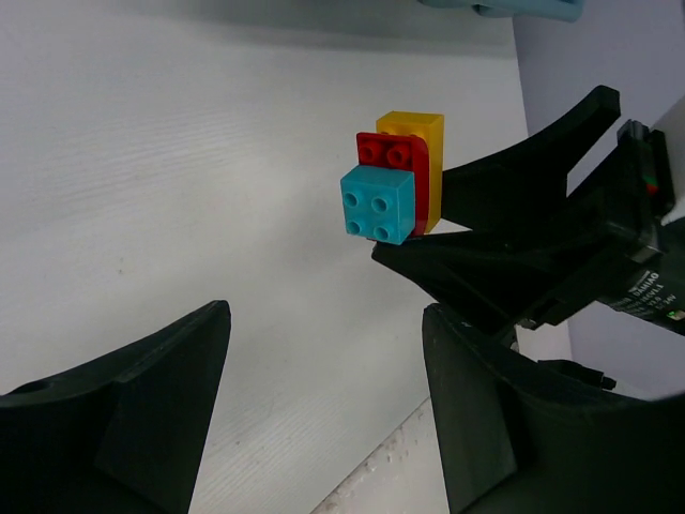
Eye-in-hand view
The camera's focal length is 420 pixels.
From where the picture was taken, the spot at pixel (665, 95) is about 535 millimetres away.
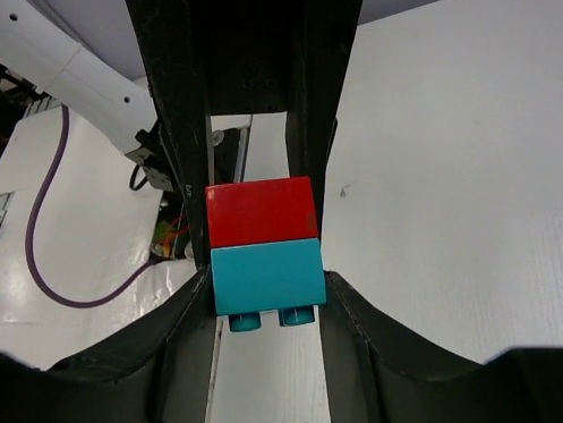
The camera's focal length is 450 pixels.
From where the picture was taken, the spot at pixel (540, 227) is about 411 millimetres away.
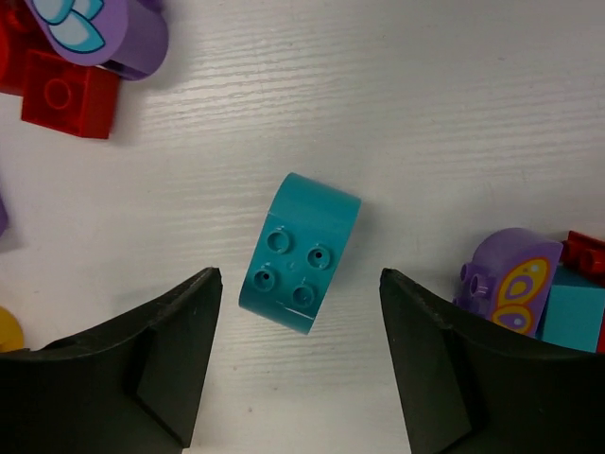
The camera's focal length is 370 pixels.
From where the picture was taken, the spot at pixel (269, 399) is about 195 millimetres away.
